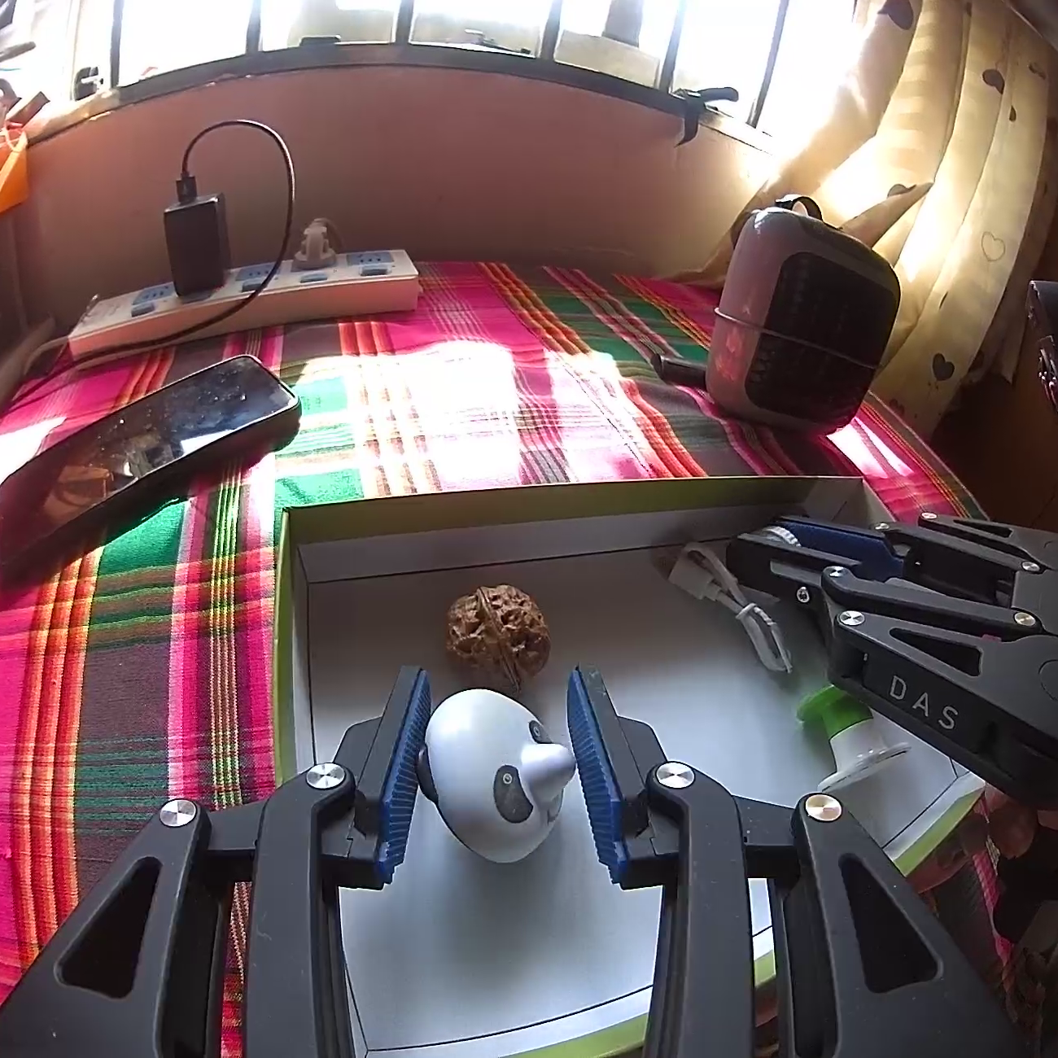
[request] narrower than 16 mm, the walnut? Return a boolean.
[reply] False
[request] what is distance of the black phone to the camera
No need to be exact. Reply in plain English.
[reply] Roughly 200 mm.
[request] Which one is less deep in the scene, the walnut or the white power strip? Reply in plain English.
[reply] The walnut is in front.
